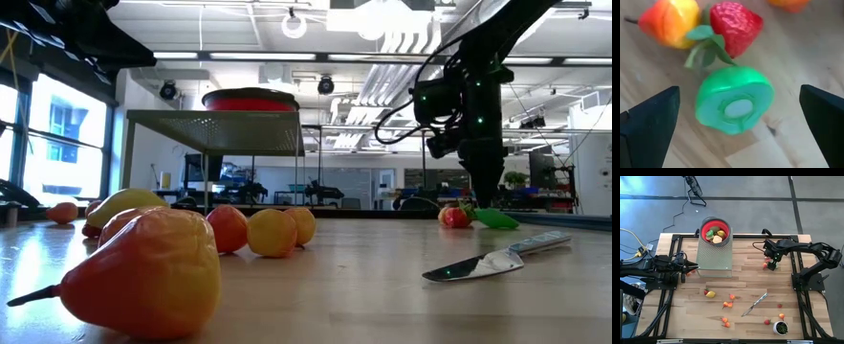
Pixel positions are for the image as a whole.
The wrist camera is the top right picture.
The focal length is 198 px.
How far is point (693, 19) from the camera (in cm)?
10.4
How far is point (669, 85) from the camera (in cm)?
14.2
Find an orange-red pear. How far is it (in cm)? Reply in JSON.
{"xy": [669, 19], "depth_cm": 9.8}
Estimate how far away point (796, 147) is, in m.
0.164
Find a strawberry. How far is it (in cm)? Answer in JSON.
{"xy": [735, 27], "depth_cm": 10.0}
